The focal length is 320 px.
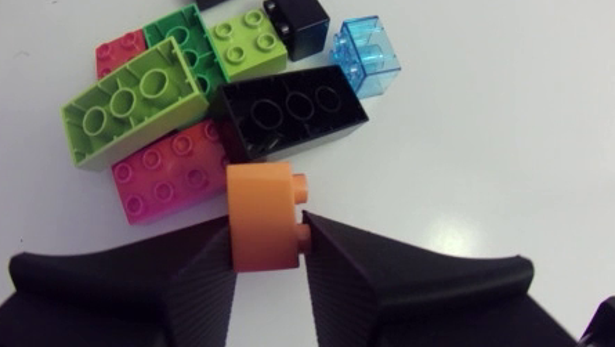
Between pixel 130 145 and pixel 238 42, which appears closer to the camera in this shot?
pixel 130 145

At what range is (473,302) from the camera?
47 mm

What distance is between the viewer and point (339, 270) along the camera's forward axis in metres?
0.074

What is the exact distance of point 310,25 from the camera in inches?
5.38

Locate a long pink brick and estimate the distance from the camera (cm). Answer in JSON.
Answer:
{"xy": [172, 170], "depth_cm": 13.0}

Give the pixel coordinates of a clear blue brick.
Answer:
[369,50]

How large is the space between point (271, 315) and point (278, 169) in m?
0.082

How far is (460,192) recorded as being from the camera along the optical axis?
6.33 inches

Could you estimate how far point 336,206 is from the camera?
0.506ft

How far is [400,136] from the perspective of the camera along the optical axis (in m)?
0.162

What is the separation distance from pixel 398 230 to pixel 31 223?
0.214 metres

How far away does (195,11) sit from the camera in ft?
0.460

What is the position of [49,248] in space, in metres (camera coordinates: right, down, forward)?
(-0.149, 0.050, 0.136)

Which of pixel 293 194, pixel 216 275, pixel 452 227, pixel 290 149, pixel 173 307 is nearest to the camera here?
pixel 173 307

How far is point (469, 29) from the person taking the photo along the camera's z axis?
178mm

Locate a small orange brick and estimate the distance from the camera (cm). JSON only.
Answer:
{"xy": [266, 216], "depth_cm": 10.4}

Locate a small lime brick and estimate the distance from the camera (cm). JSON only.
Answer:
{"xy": [248, 40], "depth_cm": 14.3}

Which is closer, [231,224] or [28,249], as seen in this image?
[231,224]

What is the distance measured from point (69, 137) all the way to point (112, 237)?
2.42 inches

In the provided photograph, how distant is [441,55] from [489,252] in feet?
0.396

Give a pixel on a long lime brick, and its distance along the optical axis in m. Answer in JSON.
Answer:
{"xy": [130, 109], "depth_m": 0.110}

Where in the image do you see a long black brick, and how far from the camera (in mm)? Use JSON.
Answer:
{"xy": [289, 112], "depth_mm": 124}

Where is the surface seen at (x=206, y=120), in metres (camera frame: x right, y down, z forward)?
(-0.045, -0.023, 0.133)
